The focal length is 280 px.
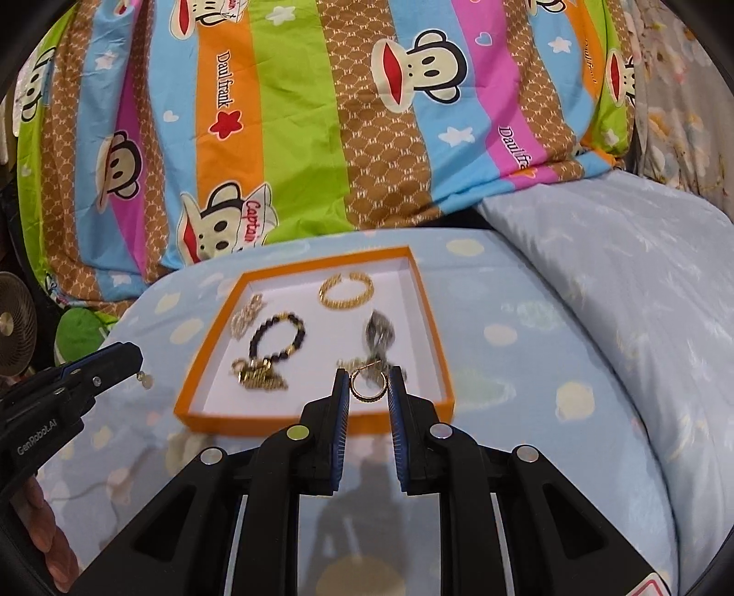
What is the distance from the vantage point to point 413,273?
30.8 centimetres

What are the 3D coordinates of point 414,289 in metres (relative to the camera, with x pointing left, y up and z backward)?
(-0.048, 0.020, -0.297)

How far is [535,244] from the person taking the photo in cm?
28.4

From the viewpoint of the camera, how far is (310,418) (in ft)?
0.28

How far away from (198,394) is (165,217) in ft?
1.64

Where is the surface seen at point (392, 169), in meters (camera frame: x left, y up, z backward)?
(-0.039, 0.236, -0.441)

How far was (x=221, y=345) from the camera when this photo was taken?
25.9 cm

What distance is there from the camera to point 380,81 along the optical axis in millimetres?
406

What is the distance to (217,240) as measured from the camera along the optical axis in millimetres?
458

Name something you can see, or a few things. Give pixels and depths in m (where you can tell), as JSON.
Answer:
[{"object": "small fan", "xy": [16, 323]}, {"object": "black bead bracelet", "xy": [276, 336]}, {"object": "gold hoop earring", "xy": [368, 388]}, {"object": "pale blue pillow", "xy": [620, 275]}, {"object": "striped cartoon-monkey quilt", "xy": [367, 115], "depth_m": 0.432}, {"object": "gold chain bracelet", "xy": [347, 291]}]

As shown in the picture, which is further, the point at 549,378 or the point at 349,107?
the point at 349,107

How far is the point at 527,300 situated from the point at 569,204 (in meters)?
0.24

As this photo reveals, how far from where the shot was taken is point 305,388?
22.2cm

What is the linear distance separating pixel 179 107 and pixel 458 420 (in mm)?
687

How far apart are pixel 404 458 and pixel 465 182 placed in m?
0.46

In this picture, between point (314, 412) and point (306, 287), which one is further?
point (306, 287)

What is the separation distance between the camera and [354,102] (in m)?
0.41

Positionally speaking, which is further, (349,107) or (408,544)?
(349,107)
